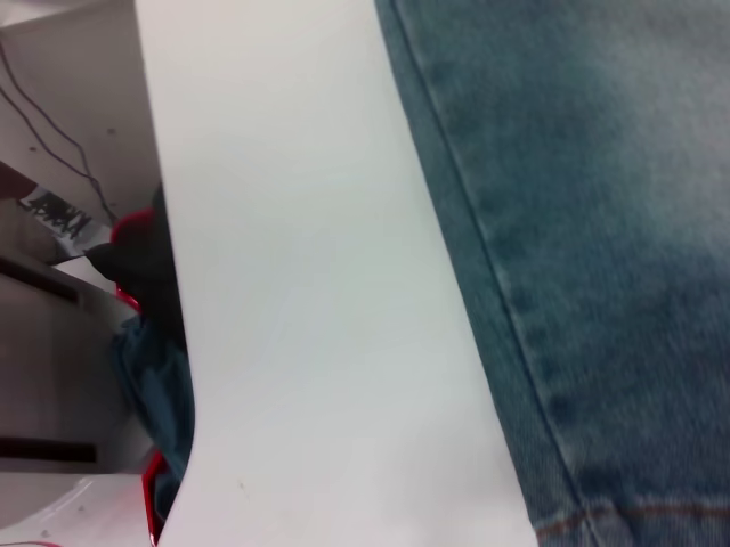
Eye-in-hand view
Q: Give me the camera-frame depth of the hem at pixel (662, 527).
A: Close to 18.8 cm.
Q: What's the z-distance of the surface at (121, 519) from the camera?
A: Roughly 66.0 cm from the viewpoint.
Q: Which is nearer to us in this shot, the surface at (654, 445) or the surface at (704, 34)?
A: The closer one is the surface at (654, 445).
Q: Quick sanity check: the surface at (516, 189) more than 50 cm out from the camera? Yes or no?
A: No.
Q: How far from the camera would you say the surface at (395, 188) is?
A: About 23.8 cm from the camera.
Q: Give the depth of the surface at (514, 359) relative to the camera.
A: It's 21.0 cm away.
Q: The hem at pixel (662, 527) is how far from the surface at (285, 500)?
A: I get 10.9 cm.
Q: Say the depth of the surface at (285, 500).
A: 21.6 cm.
